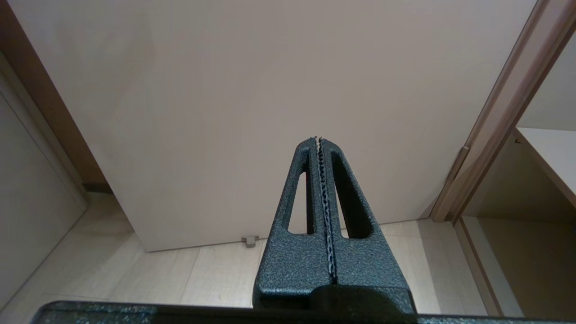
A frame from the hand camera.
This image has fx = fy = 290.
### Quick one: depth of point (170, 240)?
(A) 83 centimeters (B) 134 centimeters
(A)

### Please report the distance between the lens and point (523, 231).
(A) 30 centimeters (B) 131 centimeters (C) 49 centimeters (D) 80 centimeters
(D)

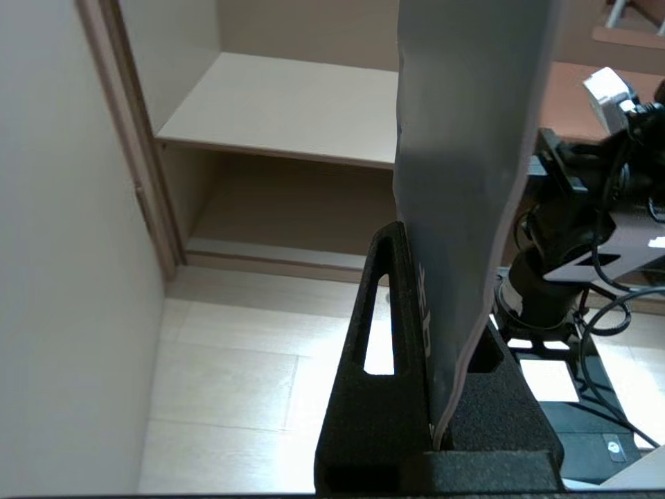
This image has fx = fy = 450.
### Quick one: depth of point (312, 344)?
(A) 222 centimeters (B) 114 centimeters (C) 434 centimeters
(B)

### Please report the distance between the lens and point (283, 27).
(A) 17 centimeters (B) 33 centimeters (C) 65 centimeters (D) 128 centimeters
(D)

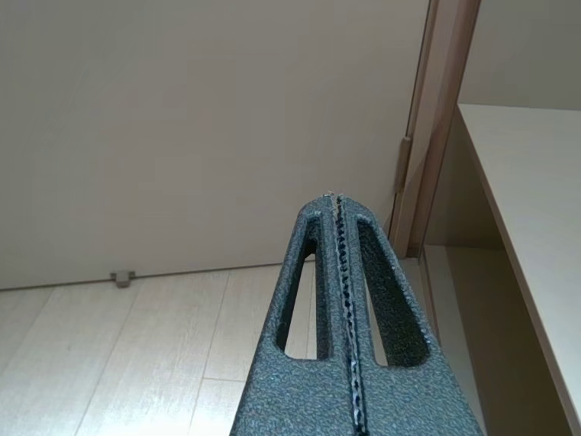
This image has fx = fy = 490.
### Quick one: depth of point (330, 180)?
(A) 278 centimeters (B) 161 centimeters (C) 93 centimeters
(C)

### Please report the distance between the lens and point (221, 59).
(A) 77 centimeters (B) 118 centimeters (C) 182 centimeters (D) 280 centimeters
(A)

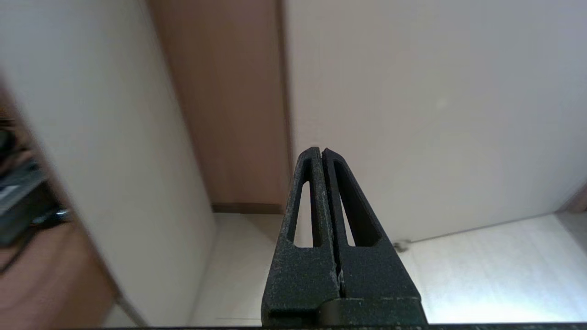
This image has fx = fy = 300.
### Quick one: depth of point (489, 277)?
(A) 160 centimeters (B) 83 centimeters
(B)

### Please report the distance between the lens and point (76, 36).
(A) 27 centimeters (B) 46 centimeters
(B)

